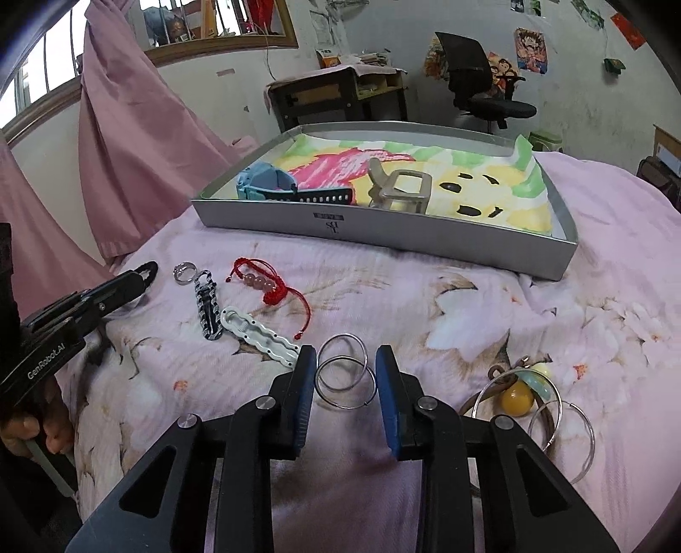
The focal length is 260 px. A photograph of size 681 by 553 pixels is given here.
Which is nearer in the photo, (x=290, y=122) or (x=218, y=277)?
(x=218, y=277)

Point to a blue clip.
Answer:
[264,187]

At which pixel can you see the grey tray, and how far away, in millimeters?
[383,226], 170 millimeters

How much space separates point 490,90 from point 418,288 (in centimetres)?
209.9

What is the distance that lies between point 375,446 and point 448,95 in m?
2.171

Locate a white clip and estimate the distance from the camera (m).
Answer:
(259, 338), 0.133 m

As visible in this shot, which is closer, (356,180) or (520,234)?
(520,234)

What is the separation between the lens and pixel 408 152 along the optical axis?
308 mm

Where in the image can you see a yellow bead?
(517,400)

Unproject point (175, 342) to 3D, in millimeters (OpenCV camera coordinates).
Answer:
(-90, 30, 119)

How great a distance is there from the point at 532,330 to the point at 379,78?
1.478m

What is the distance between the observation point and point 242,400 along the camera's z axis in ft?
0.335

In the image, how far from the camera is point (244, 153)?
709 millimetres

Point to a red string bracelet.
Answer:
(264, 283)

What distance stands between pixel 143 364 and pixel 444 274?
18.5cm

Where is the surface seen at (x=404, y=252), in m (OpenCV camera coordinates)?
(0.043, -0.024, 0.179)

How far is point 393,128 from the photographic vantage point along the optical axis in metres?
0.331

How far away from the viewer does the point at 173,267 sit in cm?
19.8

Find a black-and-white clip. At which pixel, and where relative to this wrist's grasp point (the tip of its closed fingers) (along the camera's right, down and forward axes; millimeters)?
[207,311], offset (-82, -22, 12)

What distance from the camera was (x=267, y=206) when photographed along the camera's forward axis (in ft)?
0.638

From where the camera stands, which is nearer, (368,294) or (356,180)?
(368,294)

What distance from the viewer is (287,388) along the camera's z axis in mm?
86

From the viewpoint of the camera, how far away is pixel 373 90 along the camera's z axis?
103.1cm
